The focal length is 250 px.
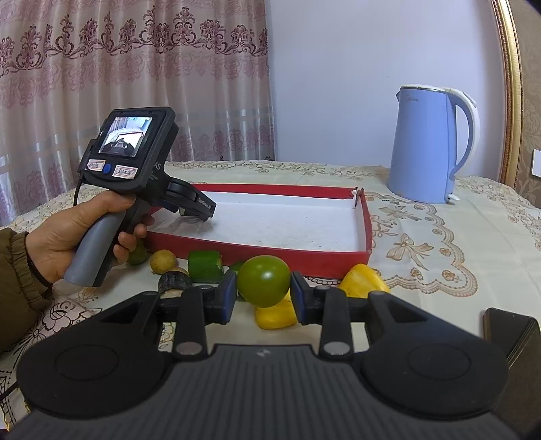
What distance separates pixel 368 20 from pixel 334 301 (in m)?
1.26

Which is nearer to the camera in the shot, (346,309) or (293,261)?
(346,309)

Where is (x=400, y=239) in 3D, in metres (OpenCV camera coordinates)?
(0.182, 0.032, 0.301)

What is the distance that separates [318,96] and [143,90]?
846mm

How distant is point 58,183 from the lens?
74.5cm

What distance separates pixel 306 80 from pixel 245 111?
0.38 metres

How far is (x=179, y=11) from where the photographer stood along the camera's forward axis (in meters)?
0.84

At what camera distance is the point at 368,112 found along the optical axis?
41.04 inches

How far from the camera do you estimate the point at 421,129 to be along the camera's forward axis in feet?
1.27

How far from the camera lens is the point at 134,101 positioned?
0.92 m

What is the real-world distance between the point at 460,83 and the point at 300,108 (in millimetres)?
846

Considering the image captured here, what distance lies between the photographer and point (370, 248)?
23.2 cm

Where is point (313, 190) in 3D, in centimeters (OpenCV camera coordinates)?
(8.1, -4.0, 40.4)

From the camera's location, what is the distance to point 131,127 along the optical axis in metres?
0.20

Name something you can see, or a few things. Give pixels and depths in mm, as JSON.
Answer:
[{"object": "green tomato", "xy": [264, 284], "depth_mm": 131}, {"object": "small yellow fruit", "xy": [163, 261], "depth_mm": 254}, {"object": "kettle", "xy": [426, 144], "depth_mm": 388}, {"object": "green chunk", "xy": [205, 266], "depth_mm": 238}]

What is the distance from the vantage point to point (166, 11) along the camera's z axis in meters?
0.85

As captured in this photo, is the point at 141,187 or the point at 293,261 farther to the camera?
the point at 293,261

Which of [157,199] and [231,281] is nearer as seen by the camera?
[231,281]
